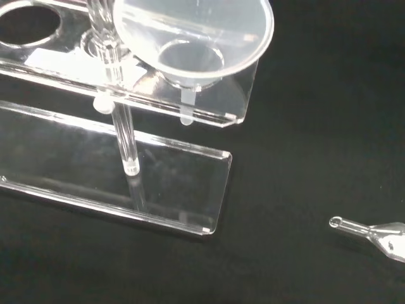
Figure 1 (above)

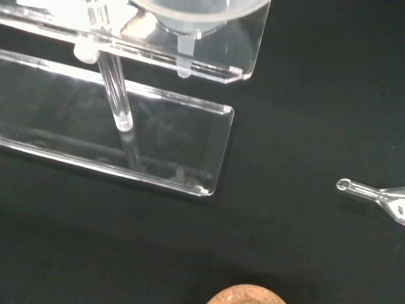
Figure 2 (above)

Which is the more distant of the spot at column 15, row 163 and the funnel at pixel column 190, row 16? the spot at column 15, row 163
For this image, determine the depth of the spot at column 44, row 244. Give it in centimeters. about 32.6 cm
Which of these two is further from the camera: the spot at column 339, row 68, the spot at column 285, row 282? the spot at column 339, row 68
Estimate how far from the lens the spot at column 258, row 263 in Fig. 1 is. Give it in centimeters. about 36.6 cm
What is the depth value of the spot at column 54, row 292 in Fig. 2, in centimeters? about 31.2 cm
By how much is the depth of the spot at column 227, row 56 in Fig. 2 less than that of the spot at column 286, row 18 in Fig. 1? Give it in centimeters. 34.9 cm
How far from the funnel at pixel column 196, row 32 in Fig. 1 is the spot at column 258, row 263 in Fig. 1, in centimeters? about 22.4 cm
